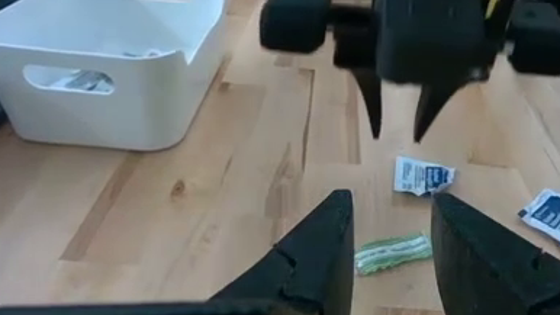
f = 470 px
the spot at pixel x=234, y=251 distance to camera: 29.8 cm.
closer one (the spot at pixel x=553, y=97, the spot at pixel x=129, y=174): The spot at pixel x=129, y=174.
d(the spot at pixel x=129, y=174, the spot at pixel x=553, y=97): 41.1 cm.
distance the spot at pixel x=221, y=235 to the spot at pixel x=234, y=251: 1.5 cm.
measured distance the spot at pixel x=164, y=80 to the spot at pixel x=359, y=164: 15.5 cm.
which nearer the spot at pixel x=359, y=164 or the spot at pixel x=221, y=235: The spot at pixel x=221, y=235.
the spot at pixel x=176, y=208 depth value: 32.6 cm.
